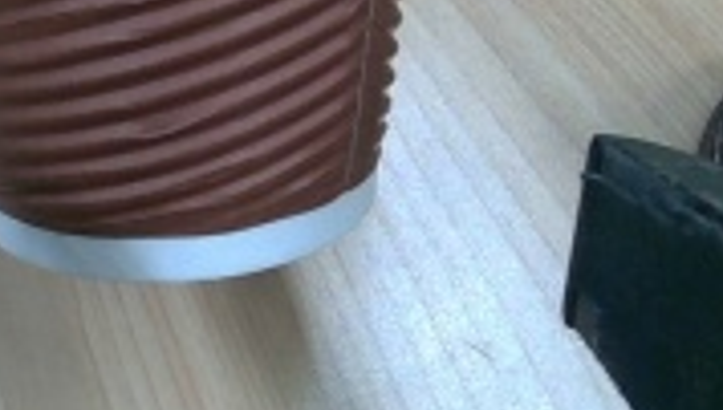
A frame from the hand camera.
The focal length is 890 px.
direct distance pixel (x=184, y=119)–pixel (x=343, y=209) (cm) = 2.6
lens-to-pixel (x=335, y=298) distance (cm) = 18.2
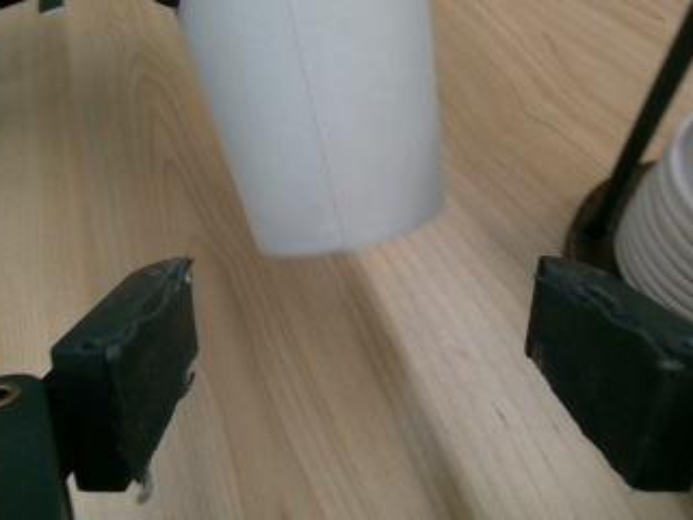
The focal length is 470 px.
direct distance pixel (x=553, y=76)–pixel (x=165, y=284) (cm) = 24.3
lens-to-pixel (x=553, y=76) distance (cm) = 25.4
